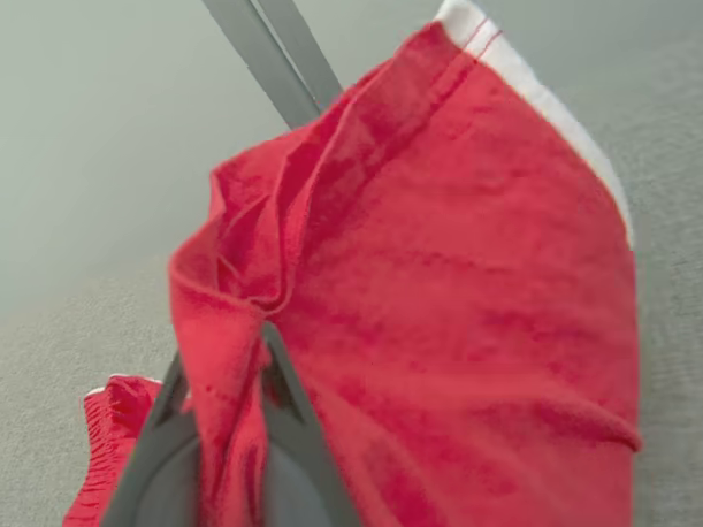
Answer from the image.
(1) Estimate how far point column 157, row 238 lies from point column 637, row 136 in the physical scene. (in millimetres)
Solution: Approx. 636 mm
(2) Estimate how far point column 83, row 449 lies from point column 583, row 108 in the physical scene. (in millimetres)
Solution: Approx. 308 mm
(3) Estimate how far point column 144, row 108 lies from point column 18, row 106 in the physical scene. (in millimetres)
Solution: Approx. 162 mm
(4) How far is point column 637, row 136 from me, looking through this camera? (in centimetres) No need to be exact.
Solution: Approx. 28 cm
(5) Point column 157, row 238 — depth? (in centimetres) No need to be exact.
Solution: Approx. 78 cm
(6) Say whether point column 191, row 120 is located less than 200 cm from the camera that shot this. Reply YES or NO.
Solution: YES
